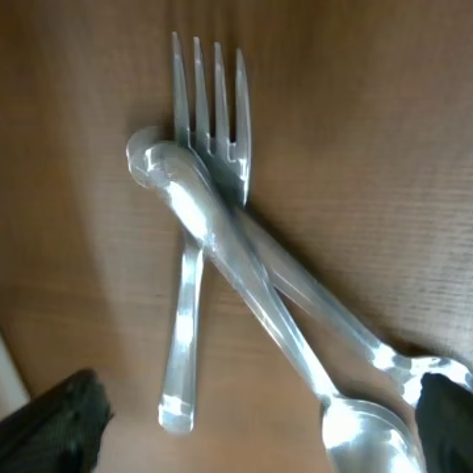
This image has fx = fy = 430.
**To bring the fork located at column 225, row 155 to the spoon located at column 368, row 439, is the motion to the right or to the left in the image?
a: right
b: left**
a: right

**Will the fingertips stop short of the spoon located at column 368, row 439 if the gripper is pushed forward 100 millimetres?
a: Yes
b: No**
b: No

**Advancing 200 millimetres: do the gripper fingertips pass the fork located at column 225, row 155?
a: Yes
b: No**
a: Yes

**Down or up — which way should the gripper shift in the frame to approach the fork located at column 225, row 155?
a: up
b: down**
a: up

